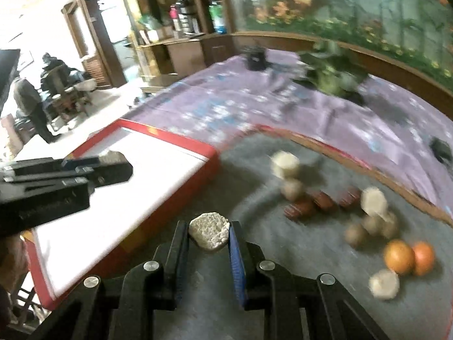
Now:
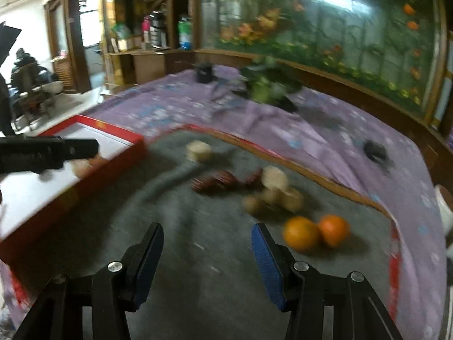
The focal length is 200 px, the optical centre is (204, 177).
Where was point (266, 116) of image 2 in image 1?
[339, 111]
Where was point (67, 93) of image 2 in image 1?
[102, 89]
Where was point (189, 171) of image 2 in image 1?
[279, 192]
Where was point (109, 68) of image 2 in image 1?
[143, 60]
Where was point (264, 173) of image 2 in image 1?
[363, 195]
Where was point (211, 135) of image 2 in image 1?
[291, 141]
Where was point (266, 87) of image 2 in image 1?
[333, 77]
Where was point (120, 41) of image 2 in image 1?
[150, 33]
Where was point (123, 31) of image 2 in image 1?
[150, 22]
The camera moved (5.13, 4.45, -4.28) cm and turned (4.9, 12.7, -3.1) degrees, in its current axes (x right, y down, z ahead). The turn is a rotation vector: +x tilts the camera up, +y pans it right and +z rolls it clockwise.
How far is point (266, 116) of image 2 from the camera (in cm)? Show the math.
Same point in image 1: (339, 111)
Lens distortion: too large to triangulate
Estimated depth ≈ 39.0 cm
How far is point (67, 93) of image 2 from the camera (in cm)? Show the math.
Same point in image 1: (102, 89)
Lens distortion: too large to triangulate
Estimated depth ≈ 323.0 cm
